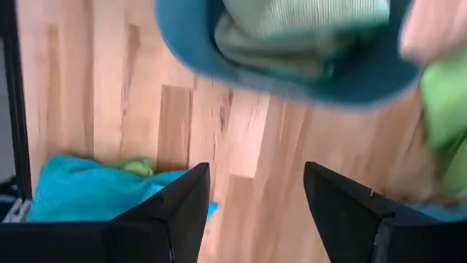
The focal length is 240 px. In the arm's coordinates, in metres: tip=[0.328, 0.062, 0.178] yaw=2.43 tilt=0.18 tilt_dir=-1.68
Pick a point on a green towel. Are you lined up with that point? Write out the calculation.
Green towel: pixel (281, 36)
Where the gripper would land: (262, 115)
Gap right in the picture: about 0.016 m
Gap up in the picture: about 0.081 m
Picture right, in the arm's axes = (cos(yaw), sin(yaw)) = (cos(2.43), sin(2.43)) = (-0.757, 0.653)
Picture up, in the arm's axes = (-sin(yaw), cos(yaw)) = (-0.653, -0.757)
Move = gap right * picture right + gap up * picture up = 0.016 * (-0.757, 0.653) + 0.081 * (-0.653, -0.757) = (-0.065, -0.051) m
Target = tip + move = (0.328, 0.062) + (-0.065, -0.051) = (0.263, 0.011) m
Length of the move = sqrt((-0.065)^2 + (-0.051)^2) = 0.083 m
Lined up (within 0.02 m)? 0.083 >= 0.02, so no
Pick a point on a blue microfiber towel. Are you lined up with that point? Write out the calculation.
Blue microfiber towel: pixel (86, 191)
Where the gripper would land: (262, 115)
Gap right in the picture: about -0.213 m
Gap up in the picture: about -0.093 m
Picture right, in the arm's axes = (cos(yaw), sin(yaw)) = (cos(2.43), sin(2.43)) = (-0.757, 0.653)
Picture up, in the arm's axes = (-sin(yaw), cos(yaw)) = (-0.653, -0.757)
Move = gap right * picture right + gap up * picture up = -0.213 * (-0.757, 0.653) + (-0.093) * (-0.653, -0.757) = (0.222, -0.069) m
Target = tip + move = (0.328, 0.062) + (0.222, -0.069) = (0.550, -0.007) m
Length of the move = sqrt(0.222^2 + (-0.069)^2) = 0.232 m
Lined up (within 0.02 m)? 0.232 >= 0.02, so no
